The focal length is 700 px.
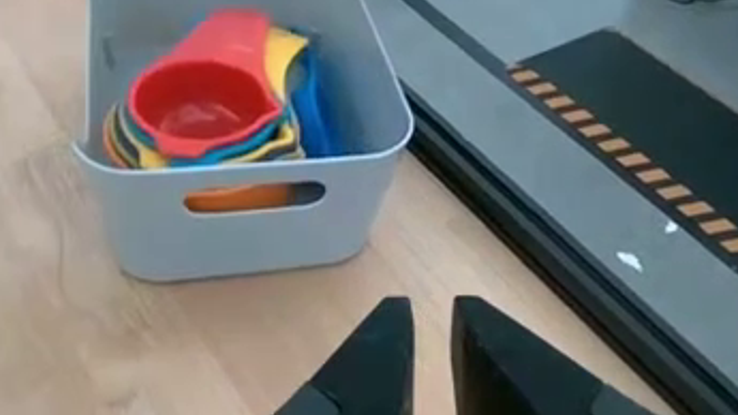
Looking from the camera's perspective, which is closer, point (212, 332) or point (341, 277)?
point (212, 332)

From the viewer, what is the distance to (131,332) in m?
0.298

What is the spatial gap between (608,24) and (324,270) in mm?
2014

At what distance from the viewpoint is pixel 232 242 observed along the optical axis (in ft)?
0.998

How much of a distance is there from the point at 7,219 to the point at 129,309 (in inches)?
3.14

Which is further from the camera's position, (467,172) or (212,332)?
(467,172)

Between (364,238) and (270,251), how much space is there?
48mm

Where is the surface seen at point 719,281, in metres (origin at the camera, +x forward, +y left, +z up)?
(1.476, -0.744, -0.157)

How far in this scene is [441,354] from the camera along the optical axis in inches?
12.42

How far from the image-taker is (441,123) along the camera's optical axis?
395mm

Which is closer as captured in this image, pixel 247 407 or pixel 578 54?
pixel 247 407

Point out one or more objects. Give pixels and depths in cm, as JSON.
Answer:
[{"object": "basket", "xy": [236, 116], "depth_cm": 31.6}]

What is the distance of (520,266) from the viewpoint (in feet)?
1.170

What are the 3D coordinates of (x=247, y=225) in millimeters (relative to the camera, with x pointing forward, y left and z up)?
(300, 53, -8)

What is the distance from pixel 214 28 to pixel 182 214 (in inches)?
4.50

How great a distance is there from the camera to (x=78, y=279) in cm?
31.2

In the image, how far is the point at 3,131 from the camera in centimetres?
36.4

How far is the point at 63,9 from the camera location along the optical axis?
0.440m
